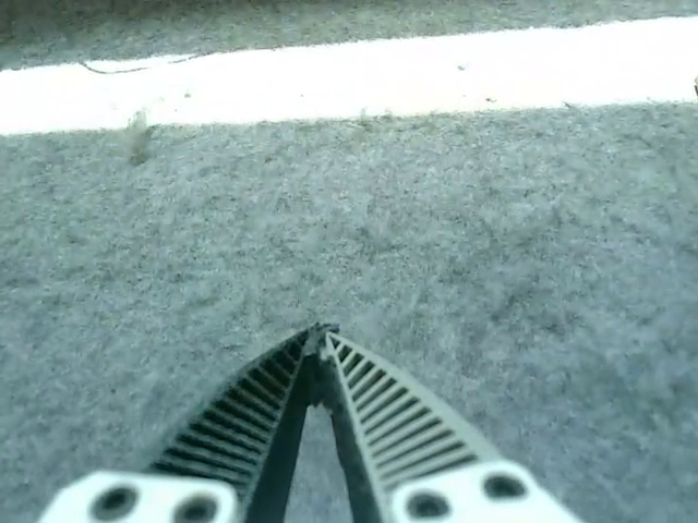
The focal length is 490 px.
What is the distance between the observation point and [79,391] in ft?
0.619

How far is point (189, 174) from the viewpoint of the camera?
246 millimetres

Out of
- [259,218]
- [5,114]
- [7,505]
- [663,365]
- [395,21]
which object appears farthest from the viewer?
[395,21]

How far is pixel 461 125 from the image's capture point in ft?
0.862

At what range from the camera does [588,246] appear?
0.221 metres

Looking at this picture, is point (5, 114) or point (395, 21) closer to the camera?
point (5, 114)

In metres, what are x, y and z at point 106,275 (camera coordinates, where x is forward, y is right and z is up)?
(0.216, -0.106, -0.006)

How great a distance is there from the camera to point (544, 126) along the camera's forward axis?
0.261 m

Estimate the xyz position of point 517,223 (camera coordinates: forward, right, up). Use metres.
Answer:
(0.228, 0.078, 0.018)

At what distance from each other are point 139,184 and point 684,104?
294 mm

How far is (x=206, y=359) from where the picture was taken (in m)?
0.195

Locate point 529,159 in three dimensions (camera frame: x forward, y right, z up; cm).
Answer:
(24.9, 9.1, 5.2)

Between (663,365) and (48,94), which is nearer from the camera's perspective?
(663,365)

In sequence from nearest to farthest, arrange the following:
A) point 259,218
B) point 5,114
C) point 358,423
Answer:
point 358,423
point 259,218
point 5,114

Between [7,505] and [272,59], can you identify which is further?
[272,59]

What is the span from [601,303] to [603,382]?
35mm

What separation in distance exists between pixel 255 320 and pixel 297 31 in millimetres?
199

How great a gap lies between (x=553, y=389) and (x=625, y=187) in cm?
11.4

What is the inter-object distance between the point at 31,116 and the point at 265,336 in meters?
0.192

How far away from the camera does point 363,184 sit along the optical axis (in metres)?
0.242

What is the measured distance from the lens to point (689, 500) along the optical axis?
0.167 m

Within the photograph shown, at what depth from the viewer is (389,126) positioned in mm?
263
